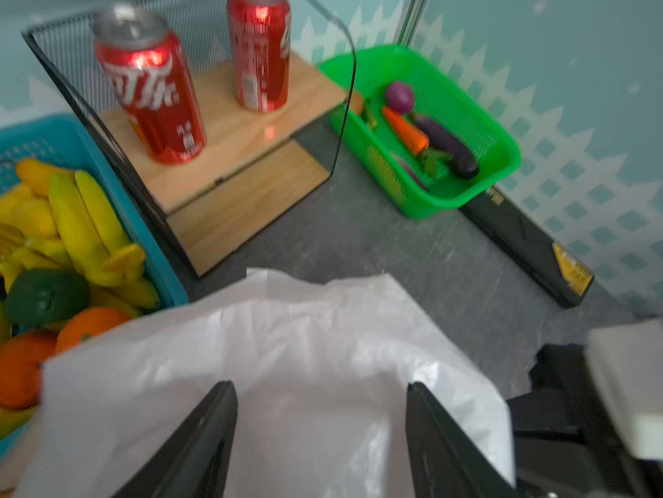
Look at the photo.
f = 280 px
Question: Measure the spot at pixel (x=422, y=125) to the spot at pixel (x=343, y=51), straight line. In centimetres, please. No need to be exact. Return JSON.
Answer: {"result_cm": 23}

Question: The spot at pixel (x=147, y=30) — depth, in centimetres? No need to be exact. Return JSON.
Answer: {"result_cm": 20}

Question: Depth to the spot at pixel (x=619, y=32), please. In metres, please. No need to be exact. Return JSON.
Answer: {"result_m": 0.42}

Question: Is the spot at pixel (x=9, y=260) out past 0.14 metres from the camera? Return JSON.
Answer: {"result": true}

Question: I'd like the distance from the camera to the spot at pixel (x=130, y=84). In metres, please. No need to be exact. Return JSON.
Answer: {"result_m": 0.20}

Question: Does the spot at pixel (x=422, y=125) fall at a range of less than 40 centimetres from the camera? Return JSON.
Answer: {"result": false}

